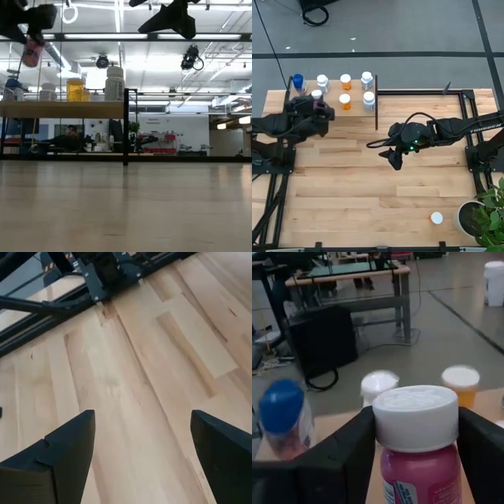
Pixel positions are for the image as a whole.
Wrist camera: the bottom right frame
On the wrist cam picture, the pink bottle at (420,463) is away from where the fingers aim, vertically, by 0.3 cm down.
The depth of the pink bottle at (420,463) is 8.5 cm.
